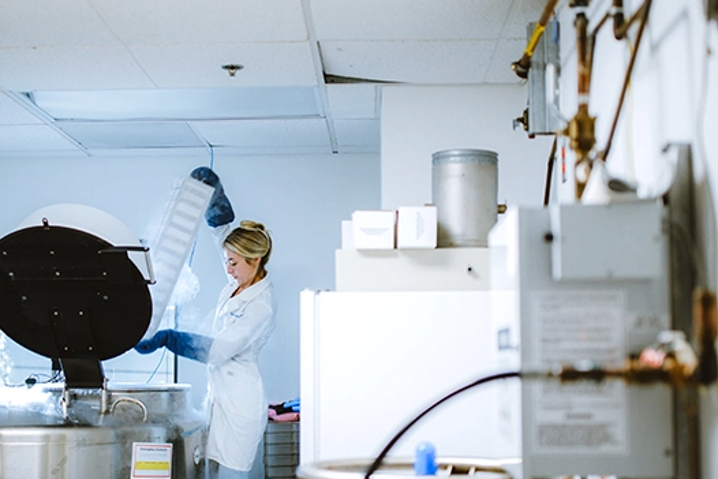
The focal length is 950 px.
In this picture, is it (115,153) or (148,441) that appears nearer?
(148,441)

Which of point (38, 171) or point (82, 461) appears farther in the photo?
point (38, 171)

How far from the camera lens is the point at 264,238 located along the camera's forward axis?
13.5ft

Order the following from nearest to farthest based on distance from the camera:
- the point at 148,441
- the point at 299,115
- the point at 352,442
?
the point at 352,442, the point at 148,441, the point at 299,115

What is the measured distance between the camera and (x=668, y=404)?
144cm

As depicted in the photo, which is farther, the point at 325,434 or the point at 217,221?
the point at 217,221

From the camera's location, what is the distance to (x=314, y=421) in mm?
2475

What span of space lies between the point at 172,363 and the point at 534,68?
2.62 meters

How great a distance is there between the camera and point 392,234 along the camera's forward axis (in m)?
2.66

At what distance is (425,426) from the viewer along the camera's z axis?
2.44 m

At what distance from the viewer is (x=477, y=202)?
2.67 m

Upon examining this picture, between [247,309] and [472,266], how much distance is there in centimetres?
157

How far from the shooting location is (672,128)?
1697 millimetres

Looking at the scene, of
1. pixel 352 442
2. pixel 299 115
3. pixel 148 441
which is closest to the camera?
pixel 352 442

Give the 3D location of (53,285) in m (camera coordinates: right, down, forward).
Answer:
(-0.98, 0.15, 3.00)

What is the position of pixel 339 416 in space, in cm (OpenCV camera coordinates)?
(-5, 46, 246)

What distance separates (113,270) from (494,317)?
5.36ft

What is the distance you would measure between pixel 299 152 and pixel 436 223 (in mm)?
2332

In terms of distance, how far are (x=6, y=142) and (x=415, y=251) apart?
2723 mm

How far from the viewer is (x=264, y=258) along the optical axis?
164 inches

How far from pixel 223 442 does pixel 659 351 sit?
2.80 metres

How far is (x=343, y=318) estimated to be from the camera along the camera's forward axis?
2492 millimetres

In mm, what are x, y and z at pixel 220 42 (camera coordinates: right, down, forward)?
(-466, -659, 3185)
